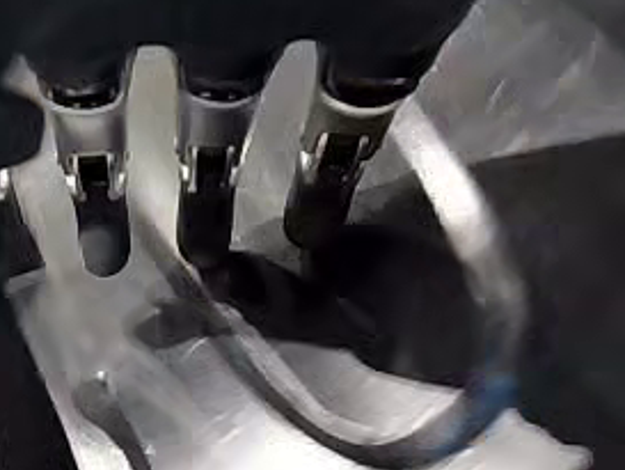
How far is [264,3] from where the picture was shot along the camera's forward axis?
0.269 feet

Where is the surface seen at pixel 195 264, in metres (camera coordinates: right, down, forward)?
(-0.029, 0.007, 0.180)

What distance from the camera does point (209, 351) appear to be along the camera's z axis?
0.173 meters

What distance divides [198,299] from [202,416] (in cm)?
3.0

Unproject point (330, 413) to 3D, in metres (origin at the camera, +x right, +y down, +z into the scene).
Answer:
(0.004, 0.039, 0.160)

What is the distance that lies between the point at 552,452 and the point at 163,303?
0.305ft

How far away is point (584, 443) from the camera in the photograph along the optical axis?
0.146 metres

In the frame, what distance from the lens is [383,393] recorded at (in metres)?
0.160

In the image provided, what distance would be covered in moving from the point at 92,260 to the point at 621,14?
4.79 inches

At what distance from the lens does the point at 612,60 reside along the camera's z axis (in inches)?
6.90

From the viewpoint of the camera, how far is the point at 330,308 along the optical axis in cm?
17.1

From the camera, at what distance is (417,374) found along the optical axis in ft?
0.524

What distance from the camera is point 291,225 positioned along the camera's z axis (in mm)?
165

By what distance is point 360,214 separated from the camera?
177mm

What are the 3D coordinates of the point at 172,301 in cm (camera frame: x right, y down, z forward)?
(-3.5, 1.6, 18.0)
